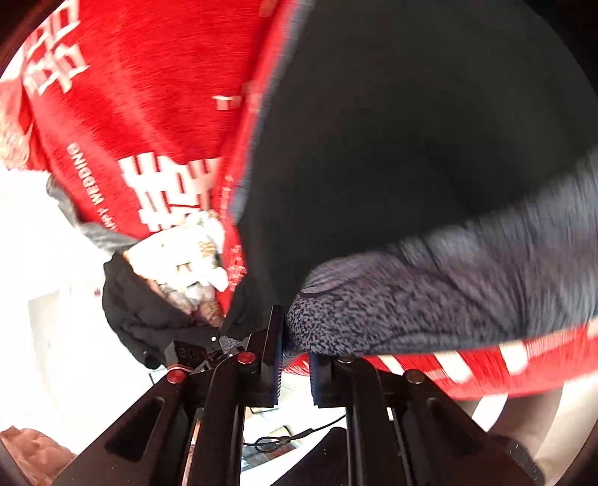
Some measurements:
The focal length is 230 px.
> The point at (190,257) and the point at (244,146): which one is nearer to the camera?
point at (244,146)
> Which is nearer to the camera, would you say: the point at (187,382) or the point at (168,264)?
point at (187,382)
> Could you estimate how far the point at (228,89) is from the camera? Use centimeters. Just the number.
30.4
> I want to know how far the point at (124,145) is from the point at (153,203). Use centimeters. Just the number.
22.4
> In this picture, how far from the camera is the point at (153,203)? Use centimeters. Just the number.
57.4
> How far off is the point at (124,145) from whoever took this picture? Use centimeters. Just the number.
37.4
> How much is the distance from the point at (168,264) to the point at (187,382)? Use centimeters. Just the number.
70.7
